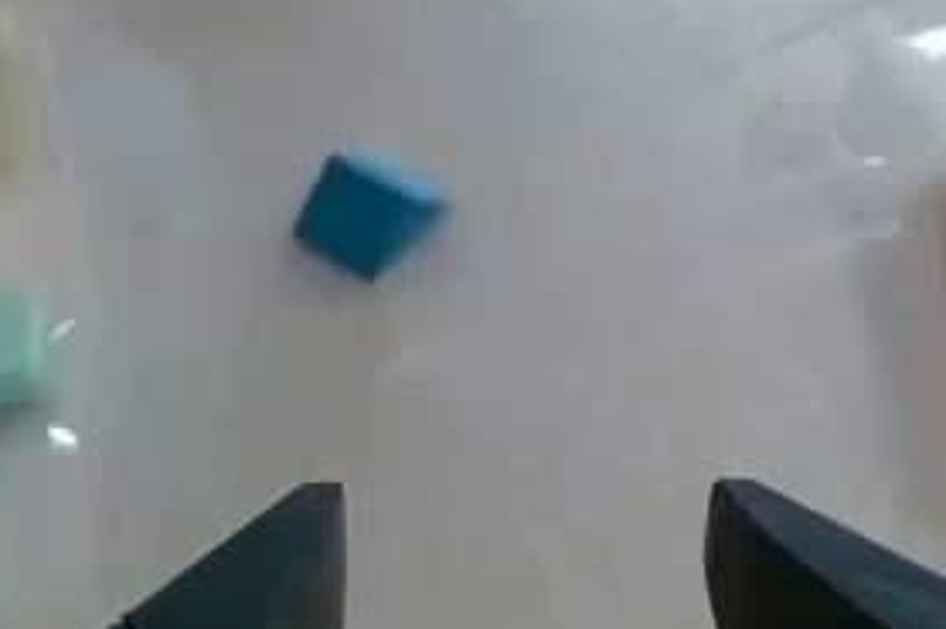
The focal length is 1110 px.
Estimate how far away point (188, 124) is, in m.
0.356
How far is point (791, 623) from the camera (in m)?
0.089
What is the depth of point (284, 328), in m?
0.311
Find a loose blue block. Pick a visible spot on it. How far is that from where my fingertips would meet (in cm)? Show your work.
Where the fingertips would meet: pixel (557, 538), depth: about 10.9 cm
Loose blue block: pixel (372, 209), depth: about 31.8 cm
Ahead = object depth - fingertip depth = 31.8 - 10.9 = 20.9 cm
Right of the fingertips: about -3.3 cm
Down from the fingertips: about -5.9 cm
Distance = sqrt(ahead^2 + right^2 + down^2) = sqrt(20.9^2 + (-3.3)^2 + (-5.9)^2) = 22.0 cm
